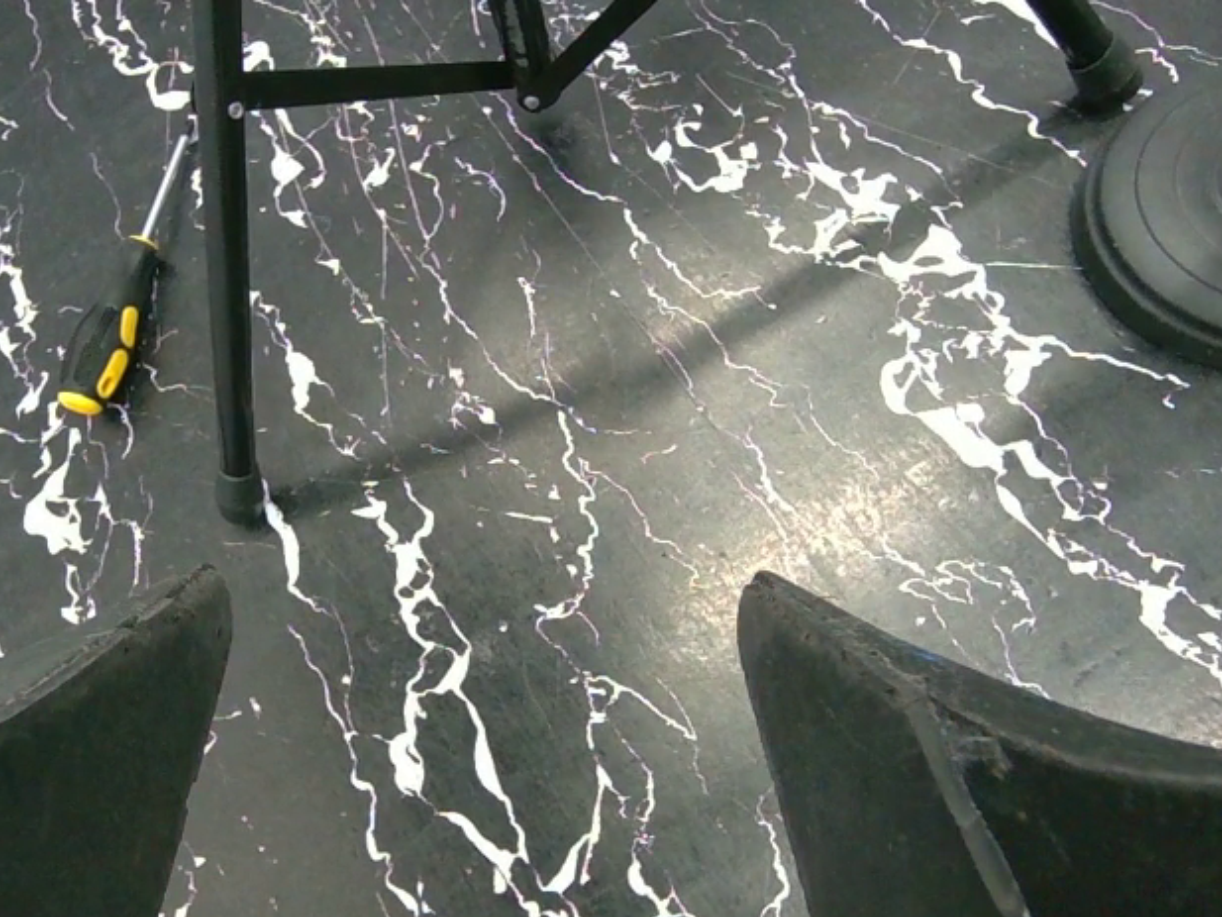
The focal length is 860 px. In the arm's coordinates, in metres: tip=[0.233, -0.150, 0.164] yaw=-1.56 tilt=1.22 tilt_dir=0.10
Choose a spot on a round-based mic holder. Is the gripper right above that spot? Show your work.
Round-based mic holder: pixel (1213, 199)
Where the gripper would land: (597, 678)
Error right in the picture ≈ 0.207 m
Error up in the picture ≈ 0.142 m
Picture right, in the arm's axes = (cos(yaw), sin(yaw)) = (cos(-1.56), sin(-1.56)) = (0.011, -1.000)
Picture up, in the arm's axes = (-sin(yaw), cos(yaw)) = (1.000, 0.011)
Move = error right × picture right + error up × picture up = 0.207 × (0.011, -1.000) + 0.142 × (1.000, 0.011) = (0.144, -0.205) m
Goal = tip + move = (0.233, -0.150) + (0.144, -0.205) = (0.377, -0.355) m
Distance to move = √(0.144² + (-0.205)²) = 0.251 m
Lined up (within 0.02 m)? 0.251 ≥ 0.02, so no
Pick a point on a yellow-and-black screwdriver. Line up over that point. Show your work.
Yellow-and-black screwdriver: pixel (100, 355)
Where the gripper would land: (597, 678)
Error right in the picture ≈ -0.204 m
Error up in the picture ≈ 0.138 m
Picture right, in the arm's axes = (cos(yaw), sin(yaw)) = (cos(-1.56), sin(-1.56)) = (0.011, -1.000)
Picture up, in the arm's axes = (-sin(yaw), cos(yaw)) = (1.000, 0.011)
Move = error right × picture right + error up × picture up = -0.204 × (0.011, -1.000) + 0.138 × (1.000, 0.011) = (0.136, 0.206) m
Goal = tip + move = (0.233, -0.150) + (0.136, 0.206) = (0.369, 0.056) m
Distance to move = √(0.136² + 0.206²) = 0.247 m
Lined up to begin with (within 0.02 m)? 0.247 ≥ 0.02, so no
